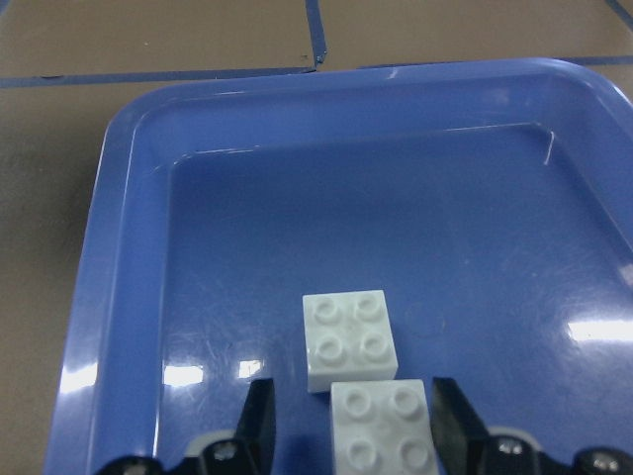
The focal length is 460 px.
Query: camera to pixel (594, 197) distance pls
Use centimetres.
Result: Roughly 23.5 centimetres.
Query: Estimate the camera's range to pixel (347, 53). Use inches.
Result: Roughly 12.5 inches.
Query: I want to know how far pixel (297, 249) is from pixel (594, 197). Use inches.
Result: Roughly 6.1 inches.
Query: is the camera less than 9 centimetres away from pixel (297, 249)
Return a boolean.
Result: False
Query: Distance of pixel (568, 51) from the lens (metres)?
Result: Roughly 0.322 metres.
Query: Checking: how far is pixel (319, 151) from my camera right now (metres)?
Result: Roughly 0.254 metres.
